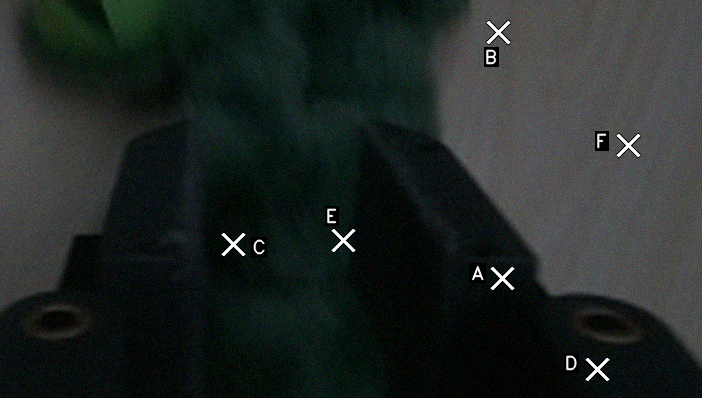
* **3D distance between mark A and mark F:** 4.9 inches.
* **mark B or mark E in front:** Mark E.
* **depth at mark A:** 3.2 inches.
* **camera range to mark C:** 4.6 inches.
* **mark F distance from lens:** 7.6 inches.
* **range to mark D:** 2.7 inches.
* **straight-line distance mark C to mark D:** 2.4 inches.
